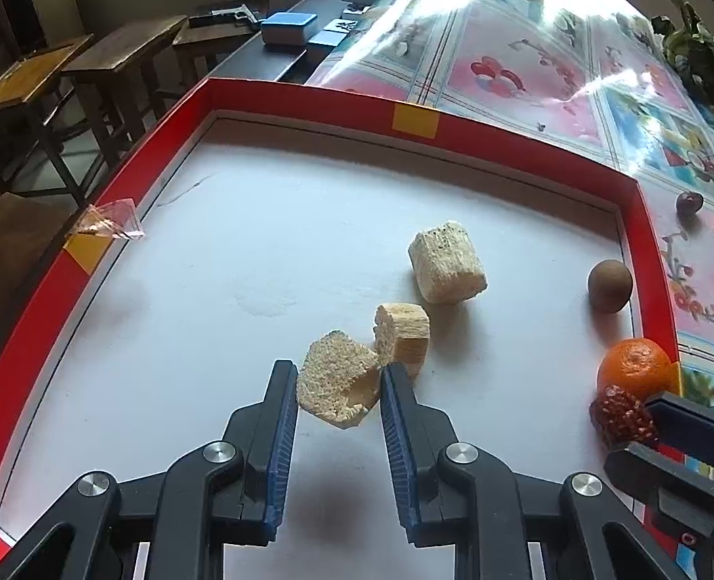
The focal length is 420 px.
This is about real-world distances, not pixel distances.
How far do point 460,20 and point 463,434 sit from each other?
0.318m

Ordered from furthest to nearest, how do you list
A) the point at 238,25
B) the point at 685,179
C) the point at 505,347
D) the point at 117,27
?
the point at 117,27 → the point at 238,25 → the point at 685,179 → the point at 505,347

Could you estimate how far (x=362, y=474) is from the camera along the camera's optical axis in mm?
135

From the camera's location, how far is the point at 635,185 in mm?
196

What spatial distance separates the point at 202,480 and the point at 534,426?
12.7cm

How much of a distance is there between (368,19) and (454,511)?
1.114 feet

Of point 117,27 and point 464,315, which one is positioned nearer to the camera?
point 464,315

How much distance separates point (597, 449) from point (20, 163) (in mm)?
1897

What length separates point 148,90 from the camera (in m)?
1.280

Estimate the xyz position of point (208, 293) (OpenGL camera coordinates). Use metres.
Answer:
(-0.063, -0.002, -0.169)

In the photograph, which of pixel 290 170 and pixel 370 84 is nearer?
pixel 290 170

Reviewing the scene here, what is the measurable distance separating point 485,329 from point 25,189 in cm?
172.2

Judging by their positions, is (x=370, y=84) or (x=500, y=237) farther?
(x=370, y=84)

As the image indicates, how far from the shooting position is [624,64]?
0.351 metres

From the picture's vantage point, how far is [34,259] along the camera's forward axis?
53.6cm

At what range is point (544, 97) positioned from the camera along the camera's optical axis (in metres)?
0.289

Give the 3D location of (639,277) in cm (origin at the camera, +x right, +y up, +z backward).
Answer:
(14.9, 0.5, -18.3)

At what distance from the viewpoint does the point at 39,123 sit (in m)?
0.871

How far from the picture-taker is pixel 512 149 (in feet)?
0.689

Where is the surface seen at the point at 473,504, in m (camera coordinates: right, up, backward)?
(0.022, -0.040, -0.068)

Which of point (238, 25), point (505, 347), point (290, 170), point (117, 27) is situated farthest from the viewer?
point (117, 27)

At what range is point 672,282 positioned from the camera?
0.649ft

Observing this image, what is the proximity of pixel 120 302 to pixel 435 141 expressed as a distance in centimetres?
18.1
